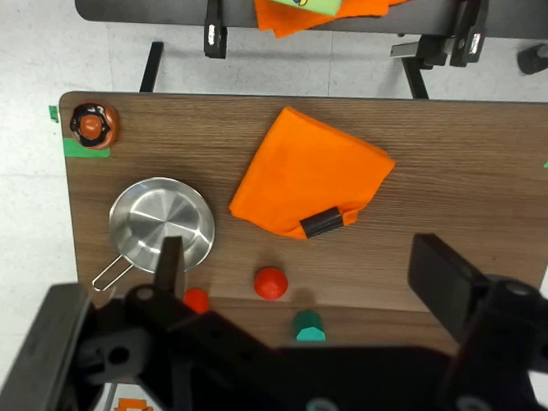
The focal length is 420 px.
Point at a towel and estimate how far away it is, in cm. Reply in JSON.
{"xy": [312, 171], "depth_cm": 53.1}
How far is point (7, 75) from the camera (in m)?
1.21
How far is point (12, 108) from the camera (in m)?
1.24
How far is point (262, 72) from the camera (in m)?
1.16
